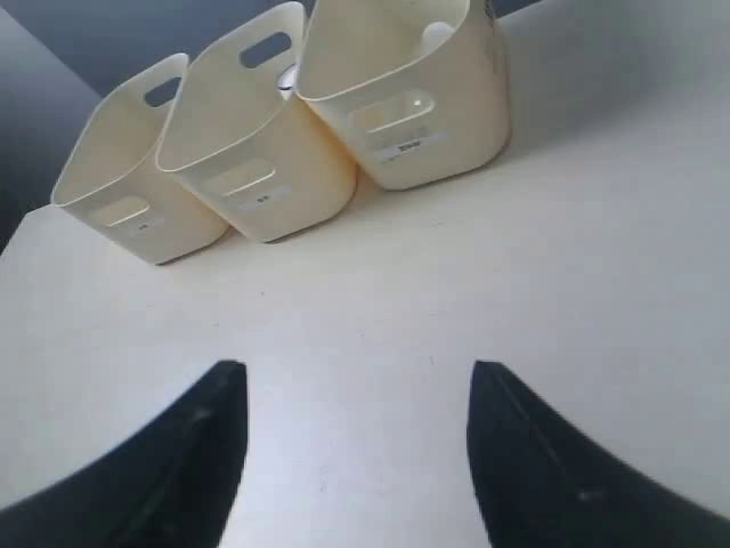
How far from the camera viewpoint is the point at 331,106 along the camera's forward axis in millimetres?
508

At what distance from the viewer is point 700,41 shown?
51.2 cm

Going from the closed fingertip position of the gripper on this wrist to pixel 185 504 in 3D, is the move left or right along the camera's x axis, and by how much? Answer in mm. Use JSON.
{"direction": "left", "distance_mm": 25}

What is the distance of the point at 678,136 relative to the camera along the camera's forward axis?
46.7cm

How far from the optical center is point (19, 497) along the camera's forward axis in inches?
24.24

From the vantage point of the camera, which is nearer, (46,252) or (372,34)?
(372,34)

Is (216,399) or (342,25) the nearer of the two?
(216,399)

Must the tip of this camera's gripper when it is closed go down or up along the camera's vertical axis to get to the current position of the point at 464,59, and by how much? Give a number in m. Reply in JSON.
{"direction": "up", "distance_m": 0.192}

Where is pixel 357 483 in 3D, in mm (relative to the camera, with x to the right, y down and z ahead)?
(-4, 176, 428)

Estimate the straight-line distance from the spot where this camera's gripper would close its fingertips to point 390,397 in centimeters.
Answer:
35.0

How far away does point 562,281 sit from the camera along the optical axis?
1.452 ft

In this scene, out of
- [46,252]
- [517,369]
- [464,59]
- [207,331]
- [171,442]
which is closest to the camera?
[171,442]

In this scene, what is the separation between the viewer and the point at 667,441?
34.3 centimetres

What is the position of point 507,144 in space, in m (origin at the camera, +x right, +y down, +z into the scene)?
(0.144, -0.106, 0.563)

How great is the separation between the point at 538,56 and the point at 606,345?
35.6cm

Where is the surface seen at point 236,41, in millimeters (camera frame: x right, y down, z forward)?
(-159, -262, 711)

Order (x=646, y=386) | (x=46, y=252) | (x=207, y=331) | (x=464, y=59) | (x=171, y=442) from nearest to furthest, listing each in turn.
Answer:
(x=171, y=442) < (x=646, y=386) < (x=464, y=59) < (x=207, y=331) < (x=46, y=252)

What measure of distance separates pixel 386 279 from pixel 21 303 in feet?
2.22

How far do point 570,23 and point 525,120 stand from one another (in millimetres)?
144

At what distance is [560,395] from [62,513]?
14.77 inches

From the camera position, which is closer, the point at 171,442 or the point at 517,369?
the point at 171,442

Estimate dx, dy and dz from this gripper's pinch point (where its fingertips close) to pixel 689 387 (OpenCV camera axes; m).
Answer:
(0.204, 0.054, 0.234)

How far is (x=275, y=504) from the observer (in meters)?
0.45

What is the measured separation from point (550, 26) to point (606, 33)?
73 mm

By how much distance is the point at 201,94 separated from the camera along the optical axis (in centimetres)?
69.1

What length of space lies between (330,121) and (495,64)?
0.17 meters

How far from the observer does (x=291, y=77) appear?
0.74 metres
